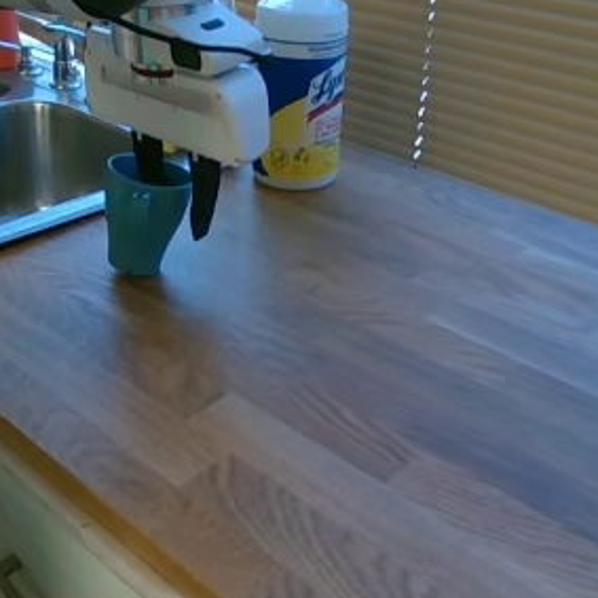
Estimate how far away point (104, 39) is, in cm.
72.9
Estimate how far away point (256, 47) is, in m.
0.650
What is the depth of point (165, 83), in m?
0.697
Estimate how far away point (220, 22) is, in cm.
65.2
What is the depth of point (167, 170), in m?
0.788
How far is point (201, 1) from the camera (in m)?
0.648
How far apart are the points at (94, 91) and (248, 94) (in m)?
0.186
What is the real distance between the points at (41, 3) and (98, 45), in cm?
15.8
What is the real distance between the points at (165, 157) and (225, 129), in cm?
12.4
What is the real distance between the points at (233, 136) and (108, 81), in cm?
15.6
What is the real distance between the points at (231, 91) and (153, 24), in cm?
8.0
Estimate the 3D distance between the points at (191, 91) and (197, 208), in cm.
11.3
